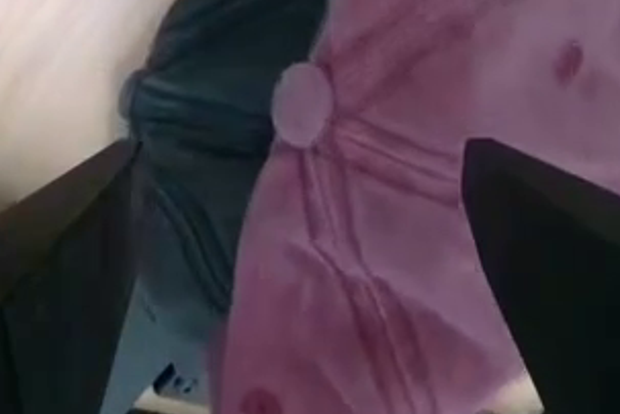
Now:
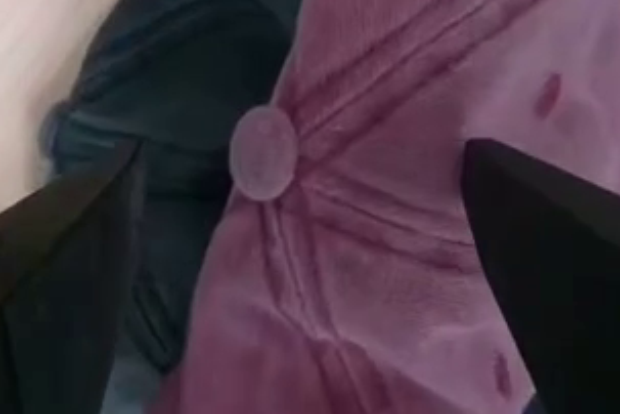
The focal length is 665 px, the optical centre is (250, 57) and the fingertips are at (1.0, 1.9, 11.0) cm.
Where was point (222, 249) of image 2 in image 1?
[266, 191]
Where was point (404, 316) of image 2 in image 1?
[428, 252]
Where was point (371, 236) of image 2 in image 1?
[397, 179]
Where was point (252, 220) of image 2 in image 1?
[292, 165]
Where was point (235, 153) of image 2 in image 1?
[278, 105]
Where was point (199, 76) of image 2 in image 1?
[256, 49]
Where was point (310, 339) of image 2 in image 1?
[343, 274]
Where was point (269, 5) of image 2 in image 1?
out of view
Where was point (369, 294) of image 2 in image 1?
[396, 232]
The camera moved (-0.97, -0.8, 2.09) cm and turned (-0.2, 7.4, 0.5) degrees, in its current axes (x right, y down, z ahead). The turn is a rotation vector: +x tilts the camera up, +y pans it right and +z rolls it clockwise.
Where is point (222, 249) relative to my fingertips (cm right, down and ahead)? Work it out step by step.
Match in image 1: (266, 191)
Lens distortion: small
Without the rotation = (266, 191) rotated by (0.2, -7.4, -0.5) degrees = (181, 189)
Parallax in y = 189 - 249 = -60 px
Pixels from centre = 189 - 57 = 132 px
Depth = (focal length * move down - pixels from centre * move ahead) / parallax = (665 * (-0.8) - 132 * 2.09) / (-60) = (-532 - 275.88) / (-60) = -807.88 / (-60) = 13.5 cm
Right of the camera = (x - centre x) * depth / focal length = (222 - 250) * 13.5 / 665 = -0.6 cm
Down from the camera = (y - centre y) * depth / focal length = (249 - 57) * 13.5 / 665 = 3.9 cm
From the fingertips = (right, down, depth) - fingertips = (-0.6, 3.9, 13.5) - (1.0, 1.9, 11.0) = (-1.6, 2.0, 2.5) cm
If I closed now, would that point be between the fingertips? no
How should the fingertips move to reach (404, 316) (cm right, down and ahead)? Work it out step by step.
Match in image 1: (428, 252)
Lens distortion: small
Without the rotation = (428, 252) rotated by (0.2, -7.4, -0.5) degrees = (340, 243)
Parallax in y = 243 - 316 = -73 px
Pixels from centre = 243 - 57 = 186 px
Depth = (focal length * move down - pixels from centre * move ahead) / parallax = (665 * (-0.8) - 186 * 2.09) / (-73) = (-532 - 388.74) / (-73) = -920.74 / (-73) = 12.6 cm
Right of the camera = (x - centre x) * depth / focal length = (404 - 250) * 12.6 / 665 = 2.9 cm
Down from the camera = (y - centre y) * depth / focal length = (316 - 57) * 12.6 / 665 = 4.9 cm
From the fingertips = (right, down, depth) - fingertips = (2.9, 4.9, 12.6) - (1.0, 1.9, 11.0) = (1.9, 3.0, 1.6) cm
If I closed now, would that point be between the fingertips? no
